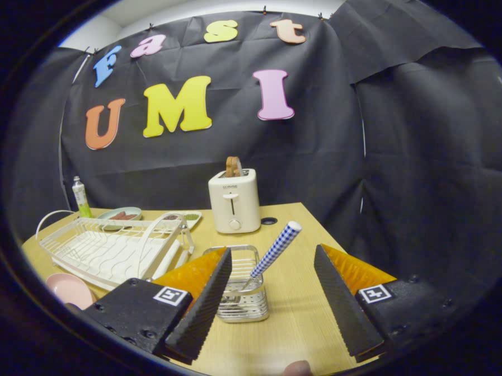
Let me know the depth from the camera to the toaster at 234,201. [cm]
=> 42.9
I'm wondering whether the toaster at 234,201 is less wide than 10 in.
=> Yes.
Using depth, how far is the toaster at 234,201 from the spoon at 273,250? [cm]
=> 29.2
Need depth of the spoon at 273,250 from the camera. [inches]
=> 6.0
